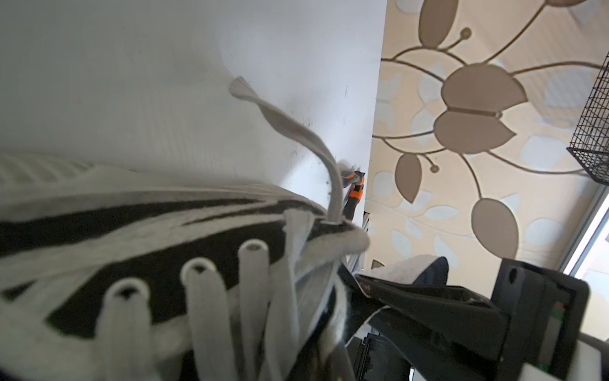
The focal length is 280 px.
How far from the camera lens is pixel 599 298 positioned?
507 millimetres

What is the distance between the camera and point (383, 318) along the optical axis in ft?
0.540

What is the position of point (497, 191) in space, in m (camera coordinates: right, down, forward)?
(0.381, 0.003, 0.521)

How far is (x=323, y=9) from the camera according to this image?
0.759 ft

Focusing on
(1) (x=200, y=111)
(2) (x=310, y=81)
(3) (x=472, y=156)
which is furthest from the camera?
(3) (x=472, y=156)

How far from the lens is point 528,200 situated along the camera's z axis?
1.648 ft

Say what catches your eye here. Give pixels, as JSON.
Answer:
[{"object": "laces", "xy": [201, 312]}]

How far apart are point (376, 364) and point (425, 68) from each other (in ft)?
1.538

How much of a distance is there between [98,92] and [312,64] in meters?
0.170

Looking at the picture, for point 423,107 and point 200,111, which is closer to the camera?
point 200,111

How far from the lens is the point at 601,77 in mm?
381

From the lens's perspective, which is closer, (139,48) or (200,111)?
(139,48)

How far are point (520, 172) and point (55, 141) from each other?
0.623m

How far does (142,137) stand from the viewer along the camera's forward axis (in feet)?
0.368

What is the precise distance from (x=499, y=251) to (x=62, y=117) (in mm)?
702

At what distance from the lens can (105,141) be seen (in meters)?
0.100

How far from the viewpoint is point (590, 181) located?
445mm

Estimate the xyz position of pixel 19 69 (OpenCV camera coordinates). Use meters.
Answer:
(-0.072, -0.029, 0.076)
